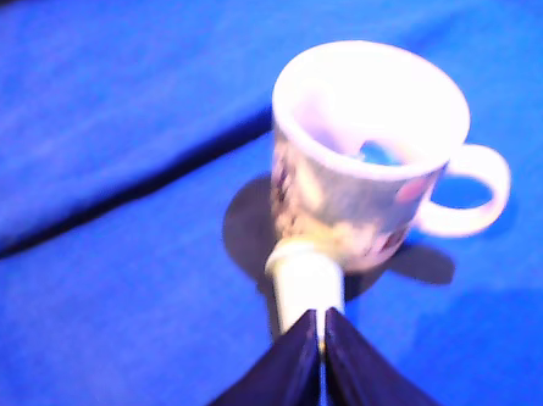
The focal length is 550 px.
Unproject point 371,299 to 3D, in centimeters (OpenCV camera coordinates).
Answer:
(4.8, 4.6, 26.0)

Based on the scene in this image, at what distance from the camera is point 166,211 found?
28.1 cm

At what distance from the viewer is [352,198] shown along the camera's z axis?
0.716ft

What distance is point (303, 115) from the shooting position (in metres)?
0.255

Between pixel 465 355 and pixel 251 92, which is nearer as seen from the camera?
pixel 465 355

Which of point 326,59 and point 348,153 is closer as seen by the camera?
point 326,59

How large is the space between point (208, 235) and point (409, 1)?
10.08 inches

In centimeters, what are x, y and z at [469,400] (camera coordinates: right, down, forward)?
(8.4, 8.4, 23.2)

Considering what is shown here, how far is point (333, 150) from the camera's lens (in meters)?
0.284

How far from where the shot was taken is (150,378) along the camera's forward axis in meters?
0.229

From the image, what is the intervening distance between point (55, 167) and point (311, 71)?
141 millimetres

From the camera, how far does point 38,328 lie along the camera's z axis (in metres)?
0.239

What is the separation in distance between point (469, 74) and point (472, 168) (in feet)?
0.537

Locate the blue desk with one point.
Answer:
(87, 210)

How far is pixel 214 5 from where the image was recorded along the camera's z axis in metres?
0.398

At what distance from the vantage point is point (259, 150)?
0.313 m

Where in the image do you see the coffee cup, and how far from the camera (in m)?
(366, 150), 0.279 m

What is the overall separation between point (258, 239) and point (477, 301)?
0.111 m

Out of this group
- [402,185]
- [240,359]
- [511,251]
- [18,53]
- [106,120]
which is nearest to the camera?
[402,185]
